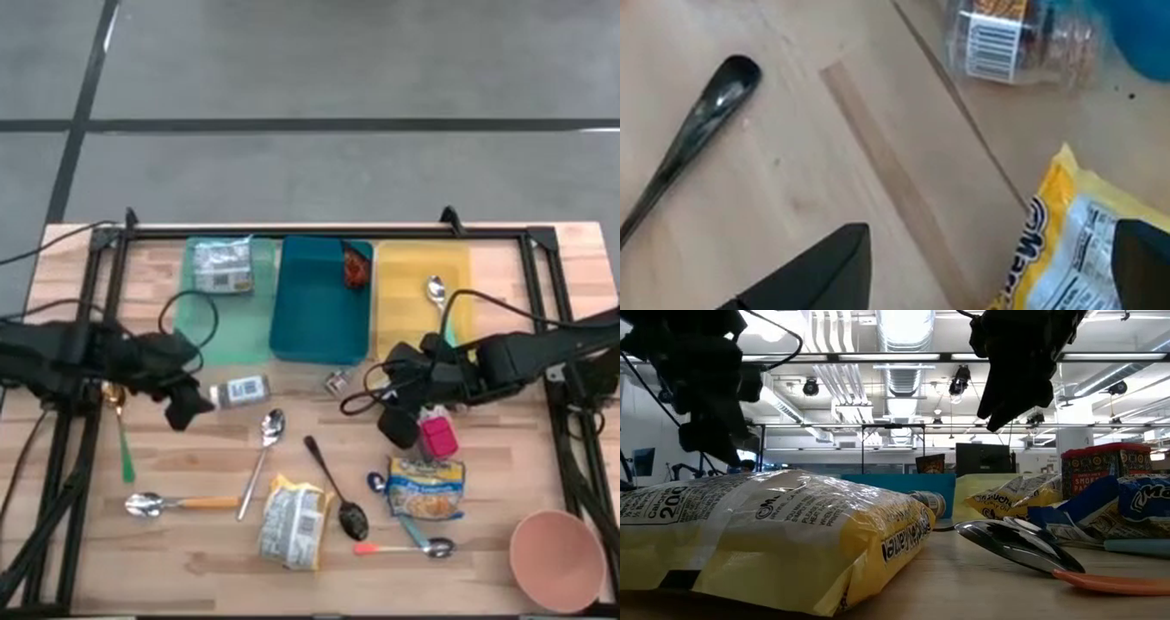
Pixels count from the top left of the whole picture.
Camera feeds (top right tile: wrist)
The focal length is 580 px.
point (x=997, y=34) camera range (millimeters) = 207
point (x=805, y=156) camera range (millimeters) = 252
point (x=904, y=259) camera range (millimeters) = 233
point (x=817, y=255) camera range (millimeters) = 92
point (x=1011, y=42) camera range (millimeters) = 207
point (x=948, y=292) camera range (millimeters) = 227
